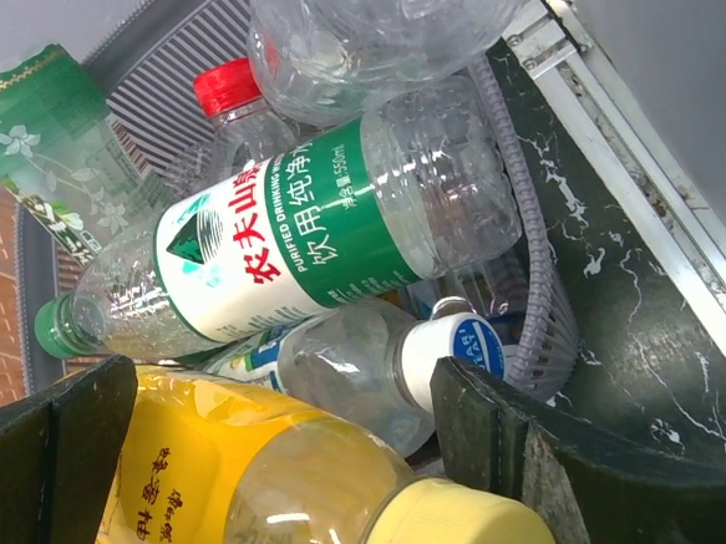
Is the Euclidean distance from the gripper fingertips to the green label located at (344, 260) greater than 3 cm? -> Yes.
For the blue label located at (476, 341) to end up at the green cap located at (57, 341), does it shift right or left? -> Left.
Moving the blue label located at (476, 341) so it sits at the green cap located at (57, 341): farther from the camera, or closer to the camera? -> Farther.
